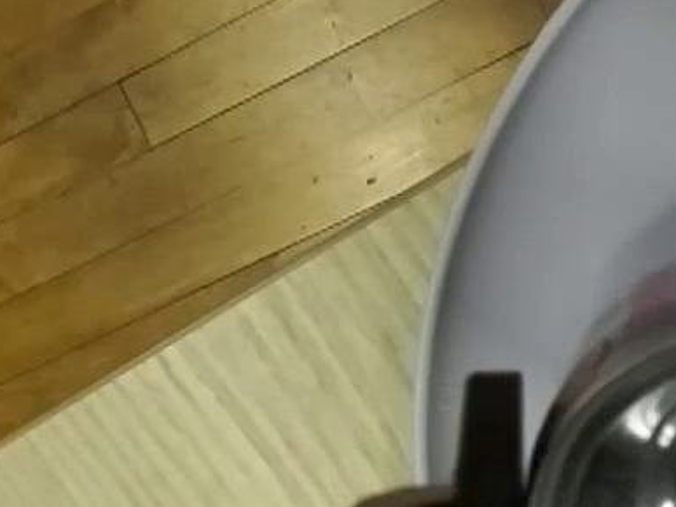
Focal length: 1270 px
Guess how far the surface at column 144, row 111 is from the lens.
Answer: 105.1 cm.
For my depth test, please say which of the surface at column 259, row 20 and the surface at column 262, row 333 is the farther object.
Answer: The surface at column 259, row 20.
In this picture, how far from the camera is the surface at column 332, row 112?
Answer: 100.7 cm.
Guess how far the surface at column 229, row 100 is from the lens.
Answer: 102.9 cm.
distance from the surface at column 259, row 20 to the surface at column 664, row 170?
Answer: 80.2 cm.
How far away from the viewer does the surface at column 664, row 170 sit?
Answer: 23.4 cm.
